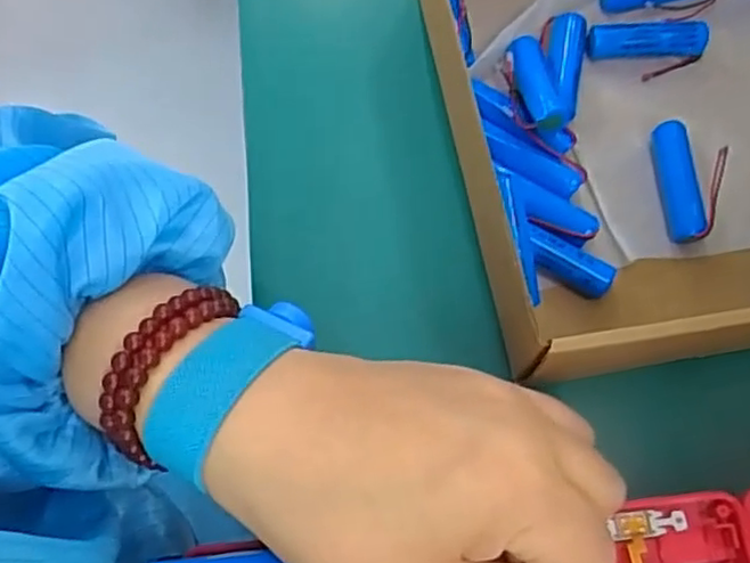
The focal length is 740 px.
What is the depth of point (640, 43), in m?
0.33
